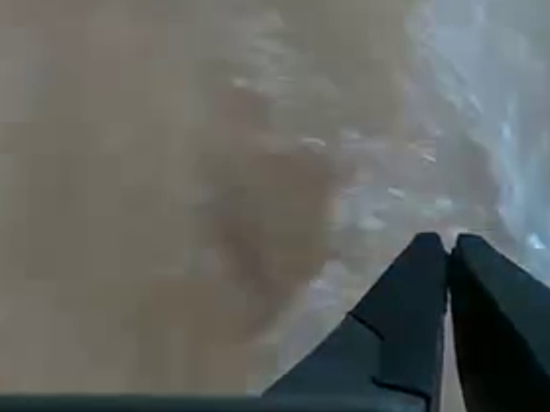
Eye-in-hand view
3D distance between the point at (428,225) and the point at (28,369) = 7.5 centimetres
the point at (85,156) depth value = 12.2 centimetres
3D distance between the point at (395,202) and the point at (117,314) = 5.4 centimetres
Distance (the point at (123,223), the point at (85,156)) = 1.4 centimetres
distance camera to the point at (28,369) = 12.4 centimetres
